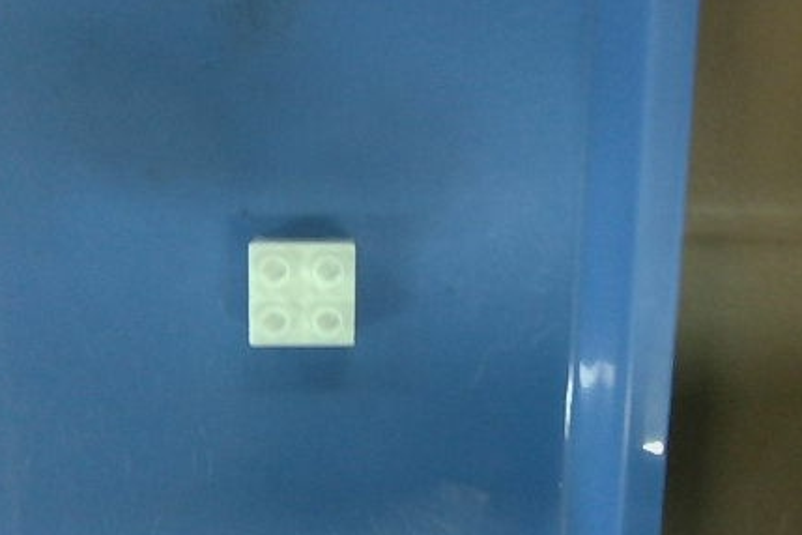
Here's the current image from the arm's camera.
Taking the block at (300,279) as reference, the blue tray at (128,57) appears on the left side in the photo.
the on-screen vertical direction for getting the blue tray at (128,57) to the block at (300,279) is down
